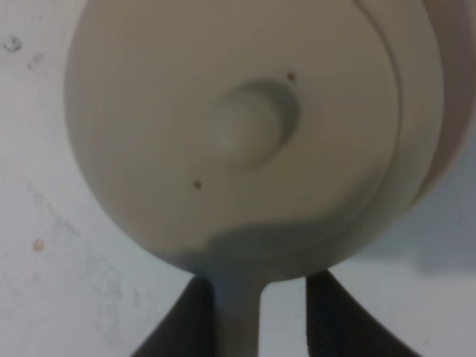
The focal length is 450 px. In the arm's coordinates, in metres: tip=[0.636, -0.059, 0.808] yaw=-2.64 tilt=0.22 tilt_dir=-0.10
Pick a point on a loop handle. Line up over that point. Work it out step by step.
Loop handle: at (236, 312)
Where the gripper would land: (249, 292)
Offset right in the image ≈ -0.001 m
Offset up in the image ≈ 0.002 m
Image right, in the arm's axes = (cos(yaw), sin(yaw)) = (cos(-2.64), sin(-2.64)) = (-0.877, -0.481)
Image up, in the arm's axes = (-sin(yaw), cos(yaw)) = (0.481, -0.877)
Move = offset right · image right + offset up · image up = -0.001 · (-0.877, -0.481) + 0.002 · (0.481, -0.877) = (0.002, -0.001) m
New position = tip + move = (0.636, -0.059) + (0.002, -0.001) = (0.638, -0.060) m
Distance to move = √(0.002² + (-0.001)²) = 0.002 m
Lined up to begin with (within 0.02 m)? 0.002 < 0.02, so yes
